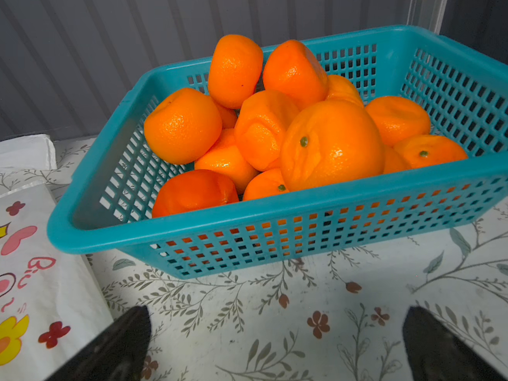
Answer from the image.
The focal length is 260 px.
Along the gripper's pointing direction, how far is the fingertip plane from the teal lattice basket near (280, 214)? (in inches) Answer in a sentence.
Along where the gripper points, the separation between its tips and the teal lattice basket near (280, 214) is 2.2 inches.

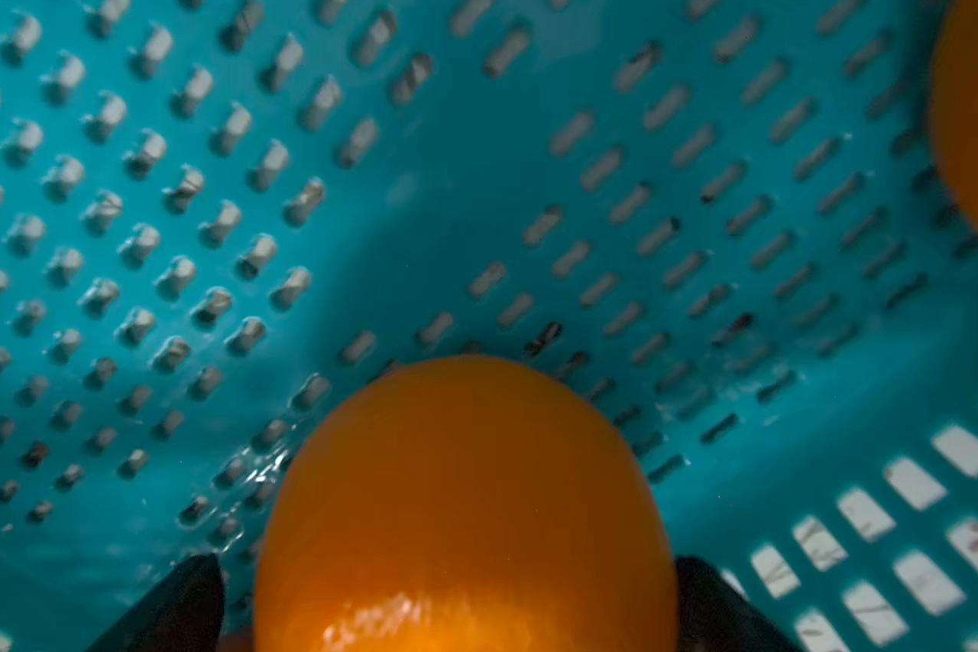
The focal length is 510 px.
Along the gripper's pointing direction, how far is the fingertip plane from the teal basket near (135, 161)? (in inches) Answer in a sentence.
Along where the gripper points, the separation between its tips and the teal basket near (135, 161) is 1.4 inches.

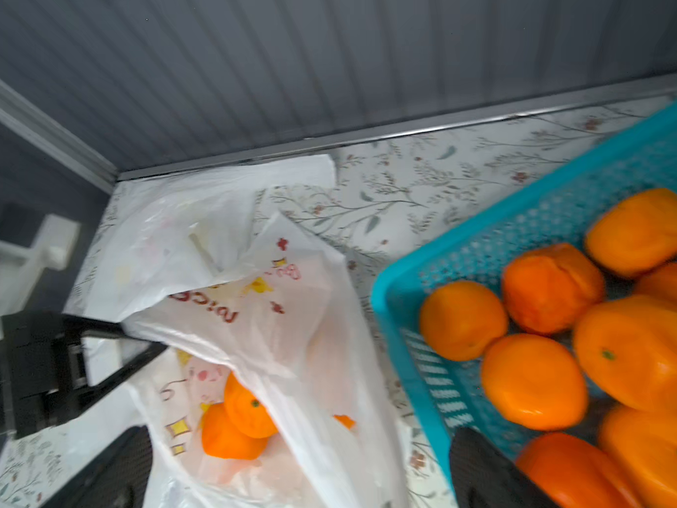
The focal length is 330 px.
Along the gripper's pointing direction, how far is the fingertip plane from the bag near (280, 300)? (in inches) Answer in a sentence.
Along where the gripper points, the separation between its tips and the bag near (280, 300) is 9.0 inches.

